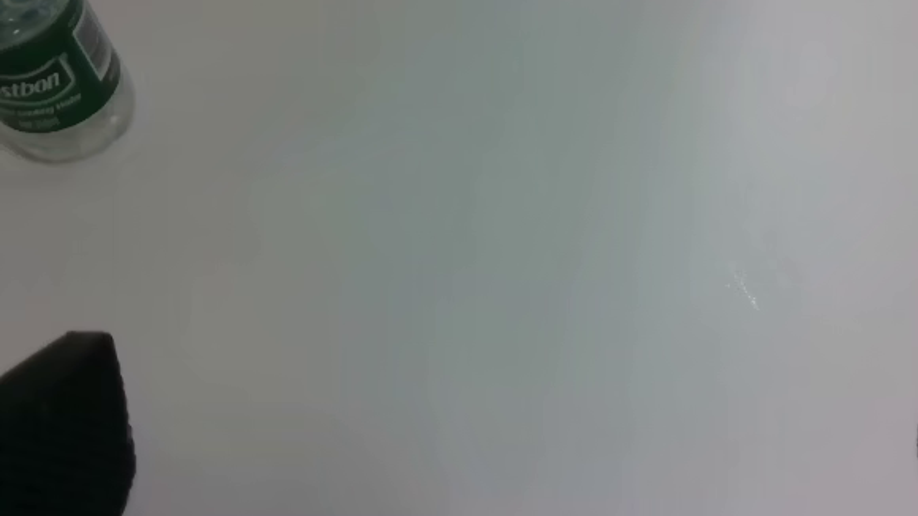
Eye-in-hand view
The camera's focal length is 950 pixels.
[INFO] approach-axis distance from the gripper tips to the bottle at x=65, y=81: 25.1 cm
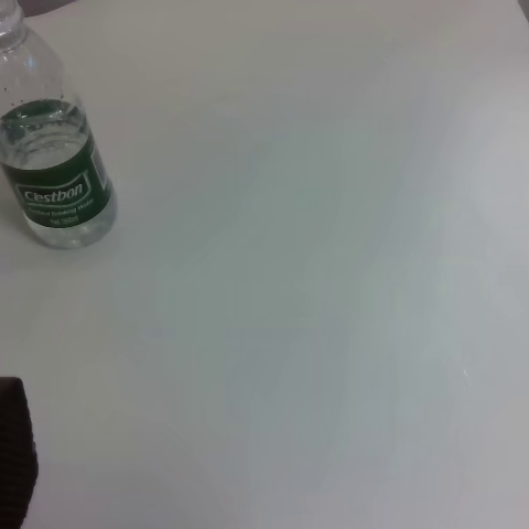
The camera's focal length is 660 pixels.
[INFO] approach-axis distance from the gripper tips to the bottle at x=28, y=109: 28.0 cm
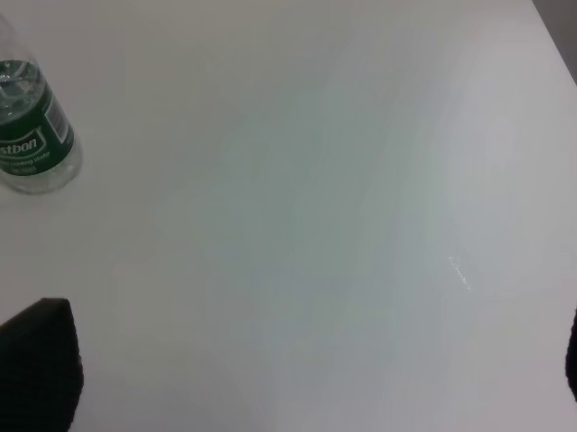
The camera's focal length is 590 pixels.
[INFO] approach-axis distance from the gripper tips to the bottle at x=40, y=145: 25.2 cm
